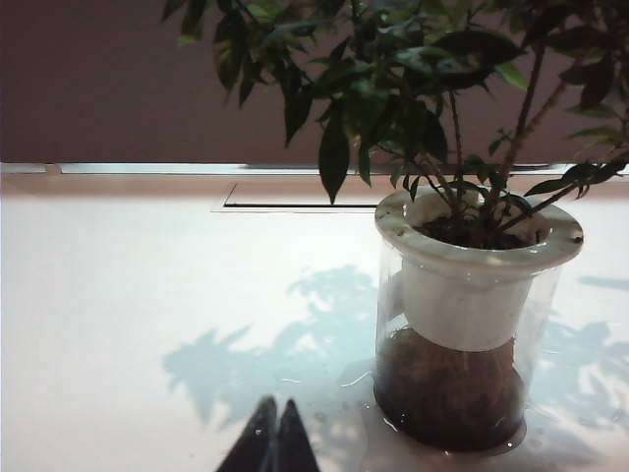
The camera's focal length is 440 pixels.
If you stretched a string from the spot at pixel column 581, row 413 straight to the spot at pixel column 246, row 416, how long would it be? 22.5 cm.
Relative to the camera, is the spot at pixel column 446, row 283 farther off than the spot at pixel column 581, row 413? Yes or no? No.
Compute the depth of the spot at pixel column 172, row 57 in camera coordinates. 66.1 cm.
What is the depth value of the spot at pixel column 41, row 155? 73.9 cm.
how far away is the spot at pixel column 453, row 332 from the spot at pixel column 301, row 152 52.4 cm.
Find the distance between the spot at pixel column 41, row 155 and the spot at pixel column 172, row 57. 28.6 cm.
